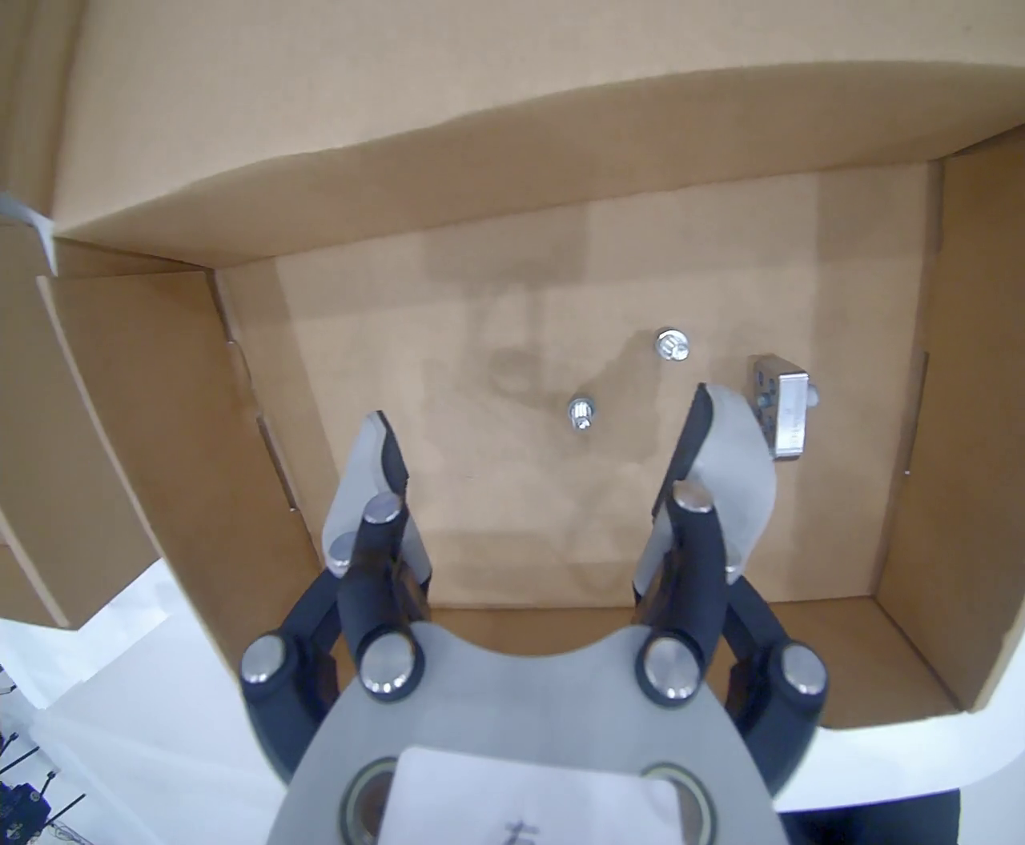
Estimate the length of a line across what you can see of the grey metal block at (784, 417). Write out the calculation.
Actual span ≈ 3.9 cm
Edges: (780, 358), (787, 460)
Apparent span = √((787 − 780)² + (460 − 358)²) = 102 px
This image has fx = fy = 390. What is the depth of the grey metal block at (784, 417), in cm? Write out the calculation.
Distance = focal length × actual span / apparent span = 390 × 3.9 / 102 = 14.9 cm
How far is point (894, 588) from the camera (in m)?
0.173
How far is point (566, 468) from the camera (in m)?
0.181
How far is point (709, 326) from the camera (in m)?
0.155
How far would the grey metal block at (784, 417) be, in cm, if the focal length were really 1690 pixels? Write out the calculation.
Distance = focal length × actual span / apparent span = 1690 × 3.9 / 102 = 64.6 cm
